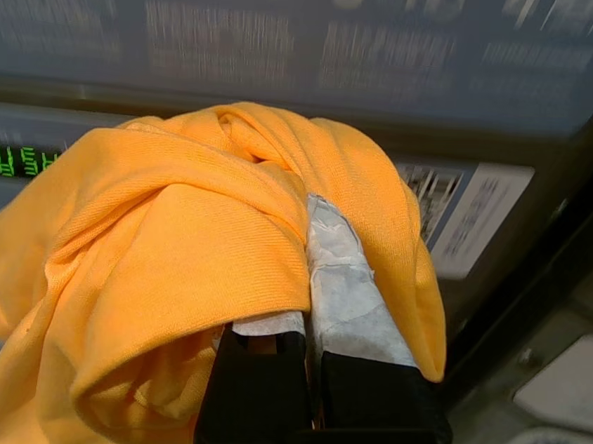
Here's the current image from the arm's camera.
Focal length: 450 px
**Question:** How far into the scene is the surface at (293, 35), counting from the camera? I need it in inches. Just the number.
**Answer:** 6.9

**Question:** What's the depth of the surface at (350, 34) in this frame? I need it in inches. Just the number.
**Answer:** 7.0

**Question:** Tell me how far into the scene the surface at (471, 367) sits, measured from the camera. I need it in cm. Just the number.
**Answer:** 43.3

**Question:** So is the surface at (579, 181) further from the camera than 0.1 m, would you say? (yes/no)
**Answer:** Yes.

